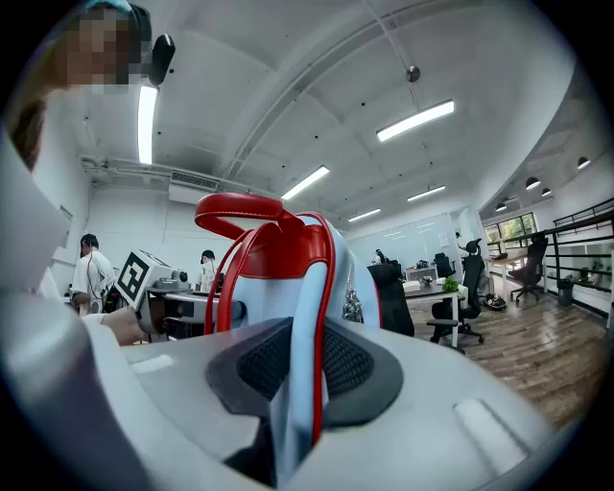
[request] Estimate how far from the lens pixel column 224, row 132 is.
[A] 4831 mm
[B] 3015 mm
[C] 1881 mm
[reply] [C] 1881 mm
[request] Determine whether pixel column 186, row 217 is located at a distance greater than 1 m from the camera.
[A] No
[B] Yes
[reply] [B] Yes
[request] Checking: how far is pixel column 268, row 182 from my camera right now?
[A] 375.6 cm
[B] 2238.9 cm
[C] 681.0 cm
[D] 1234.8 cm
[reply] [A] 375.6 cm
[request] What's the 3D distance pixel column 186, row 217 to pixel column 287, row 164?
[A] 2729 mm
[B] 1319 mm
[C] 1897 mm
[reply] [A] 2729 mm
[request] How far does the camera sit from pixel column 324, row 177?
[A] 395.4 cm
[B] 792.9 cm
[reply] [A] 395.4 cm
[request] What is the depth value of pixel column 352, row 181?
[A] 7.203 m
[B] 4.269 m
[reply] [B] 4.269 m
